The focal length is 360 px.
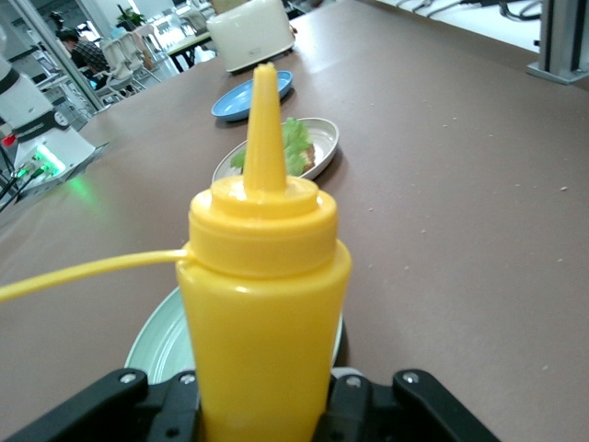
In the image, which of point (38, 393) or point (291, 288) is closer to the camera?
point (291, 288)

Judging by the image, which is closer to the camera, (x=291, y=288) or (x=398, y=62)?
(x=291, y=288)

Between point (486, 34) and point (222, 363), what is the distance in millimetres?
761

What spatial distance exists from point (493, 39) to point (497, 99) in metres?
0.227

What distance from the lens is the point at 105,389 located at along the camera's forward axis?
0.096 m

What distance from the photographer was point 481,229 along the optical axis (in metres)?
0.312

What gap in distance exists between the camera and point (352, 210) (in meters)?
0.399

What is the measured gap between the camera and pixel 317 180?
0.473 meters

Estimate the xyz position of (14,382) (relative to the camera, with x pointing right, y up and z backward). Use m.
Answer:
(-0.313, -0.177, -0.392)

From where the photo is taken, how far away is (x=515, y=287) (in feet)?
0.856

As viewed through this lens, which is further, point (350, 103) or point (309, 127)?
point (350, 103)

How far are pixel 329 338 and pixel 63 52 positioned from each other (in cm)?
182.9

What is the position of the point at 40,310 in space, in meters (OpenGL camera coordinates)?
(-0.353, -0.121, -0.484)

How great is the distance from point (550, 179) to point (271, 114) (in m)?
0.346

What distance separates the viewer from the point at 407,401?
0.323 feet

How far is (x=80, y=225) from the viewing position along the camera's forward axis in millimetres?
658

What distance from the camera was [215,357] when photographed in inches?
3.14

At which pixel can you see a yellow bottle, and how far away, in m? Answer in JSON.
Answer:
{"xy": [262, 313], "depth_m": 0.072}
